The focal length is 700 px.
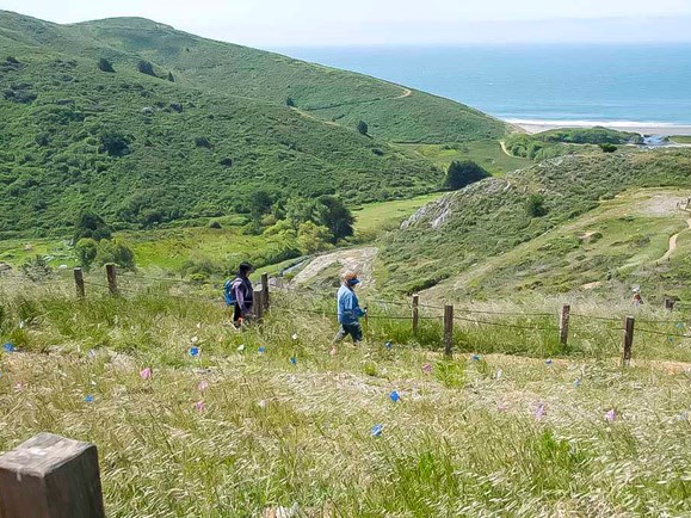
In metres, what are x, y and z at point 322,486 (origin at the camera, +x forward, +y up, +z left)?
(3.15, -1.02, 0.10)

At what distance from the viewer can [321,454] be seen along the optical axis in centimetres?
360

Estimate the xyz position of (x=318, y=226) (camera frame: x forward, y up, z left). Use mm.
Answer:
(77387, 3621, 3021)

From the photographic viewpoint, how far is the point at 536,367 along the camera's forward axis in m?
8.34

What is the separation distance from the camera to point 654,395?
4679 mm

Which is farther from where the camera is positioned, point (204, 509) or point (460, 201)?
point (460, 201)

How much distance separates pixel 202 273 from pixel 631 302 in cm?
4768

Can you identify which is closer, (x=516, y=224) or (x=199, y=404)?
(x=199, y=404)

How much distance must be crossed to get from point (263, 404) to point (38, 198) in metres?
80.5

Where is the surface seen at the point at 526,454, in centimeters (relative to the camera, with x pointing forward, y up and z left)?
(330, -92, -86)

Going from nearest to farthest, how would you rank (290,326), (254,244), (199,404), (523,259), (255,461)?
(255,461) < (199,404) < (290,326) < (523,259) < (254,244)

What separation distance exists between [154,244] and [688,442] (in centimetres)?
6953

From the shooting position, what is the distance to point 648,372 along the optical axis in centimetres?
742

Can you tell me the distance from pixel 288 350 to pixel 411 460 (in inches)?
203

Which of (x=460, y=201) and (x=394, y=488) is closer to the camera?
(x=394, y=488)

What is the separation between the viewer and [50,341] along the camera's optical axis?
7.79m

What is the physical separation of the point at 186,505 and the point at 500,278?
3038 cm

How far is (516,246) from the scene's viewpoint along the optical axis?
41.4m

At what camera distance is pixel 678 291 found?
22154 millimetres

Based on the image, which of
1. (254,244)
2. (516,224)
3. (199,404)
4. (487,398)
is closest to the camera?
(199,404)

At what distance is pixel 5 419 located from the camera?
4.07 meters

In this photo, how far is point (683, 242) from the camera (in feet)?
97.3

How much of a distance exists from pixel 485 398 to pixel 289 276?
50.6m
